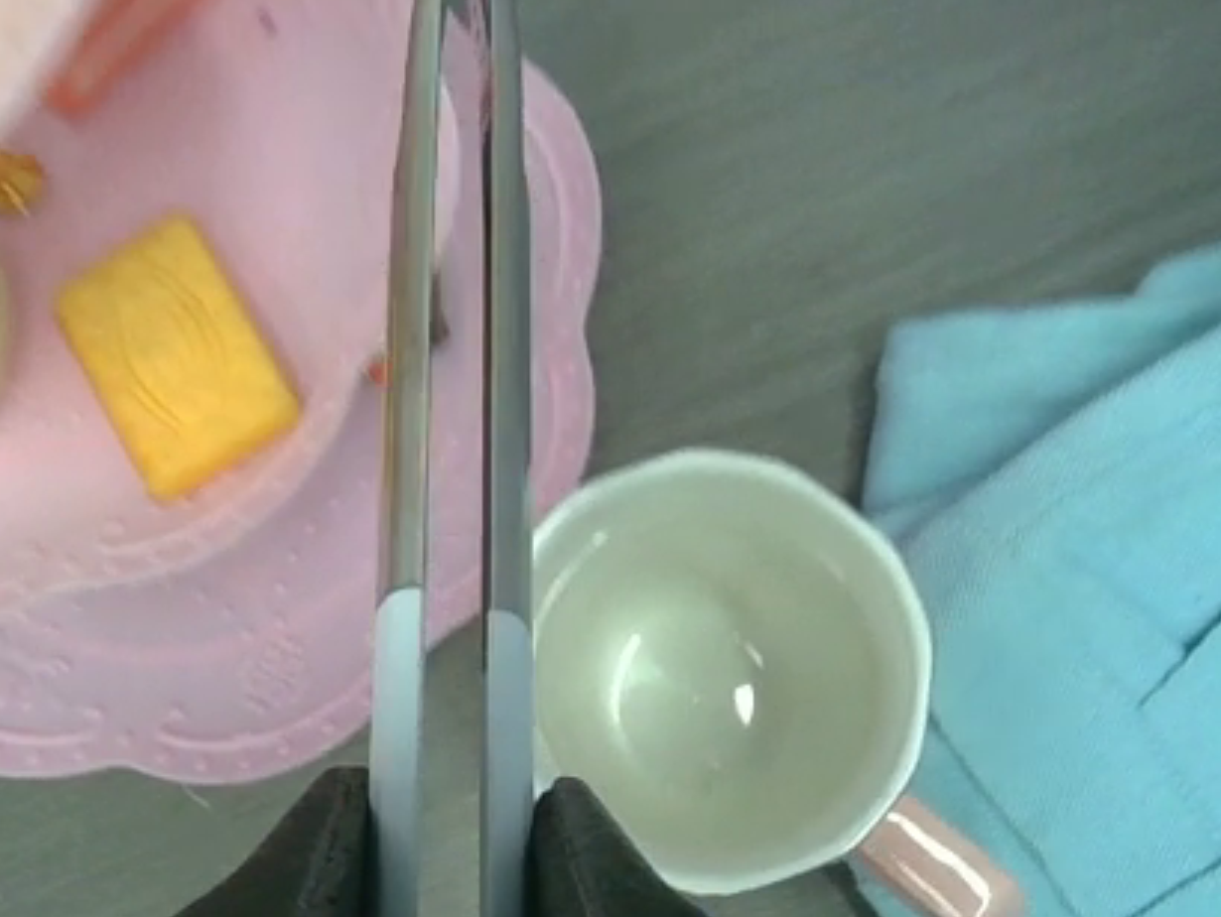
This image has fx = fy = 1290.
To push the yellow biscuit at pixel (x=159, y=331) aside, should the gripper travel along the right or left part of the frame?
Left
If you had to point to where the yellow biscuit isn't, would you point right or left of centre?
Right
